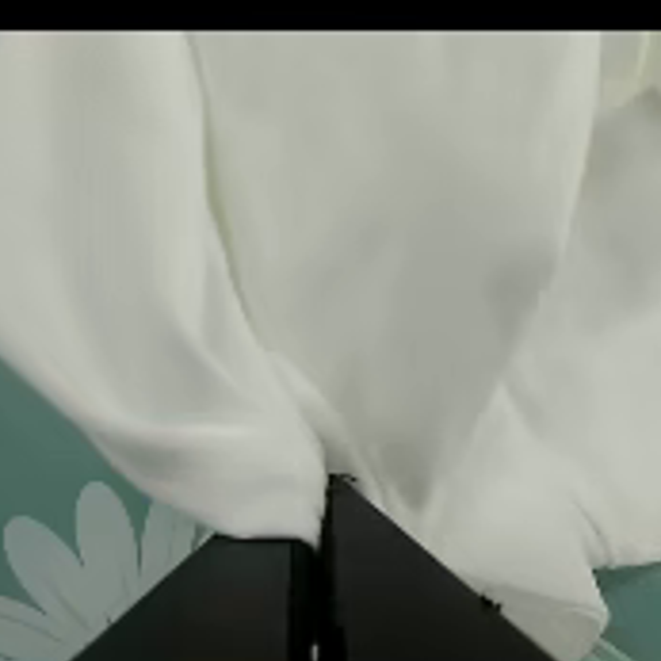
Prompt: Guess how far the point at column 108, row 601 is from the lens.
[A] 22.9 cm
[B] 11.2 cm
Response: [A] 22.9 cm

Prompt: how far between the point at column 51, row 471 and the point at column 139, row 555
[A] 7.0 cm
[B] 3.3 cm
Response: [B] 3.3 cm

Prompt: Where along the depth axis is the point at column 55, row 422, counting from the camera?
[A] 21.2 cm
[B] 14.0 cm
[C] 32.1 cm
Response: [A] 21.2 cm

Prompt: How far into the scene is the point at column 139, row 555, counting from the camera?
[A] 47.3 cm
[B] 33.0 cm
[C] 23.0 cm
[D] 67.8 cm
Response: [C] 23.0 cm

